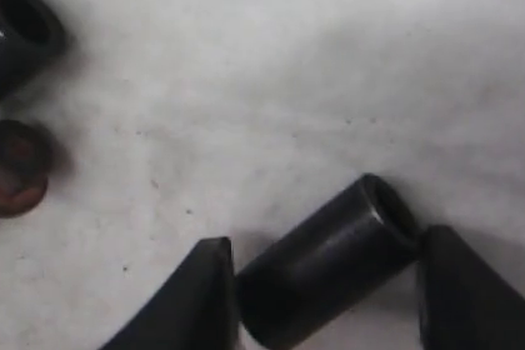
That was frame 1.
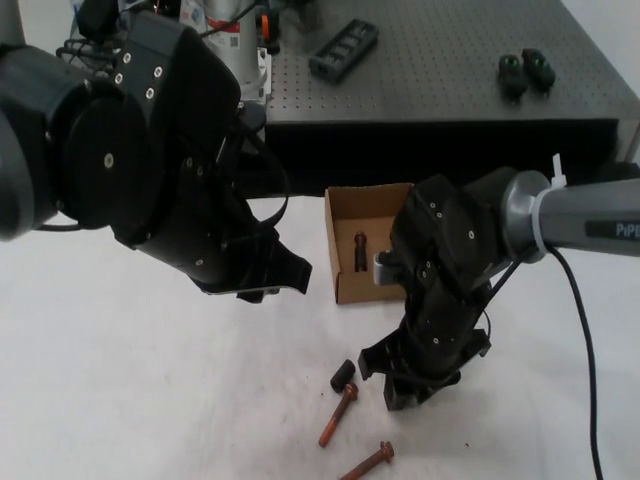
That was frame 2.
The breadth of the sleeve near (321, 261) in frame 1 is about 1.7 centimetres.
